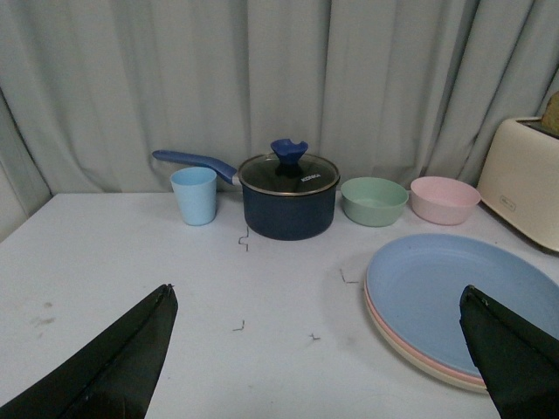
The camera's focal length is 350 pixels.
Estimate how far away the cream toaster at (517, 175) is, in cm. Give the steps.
True size ≈ 19.4 cm
Opposite edges: (517, 119), (517, 229)
Apparent size = 229 - 119 = 110 px
Depth = focal length · true size / apparent size = 350 · 19.4 / 110 = 61.7 cm
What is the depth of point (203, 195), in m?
0.573
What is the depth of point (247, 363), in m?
0.372
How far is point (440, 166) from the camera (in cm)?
68.0
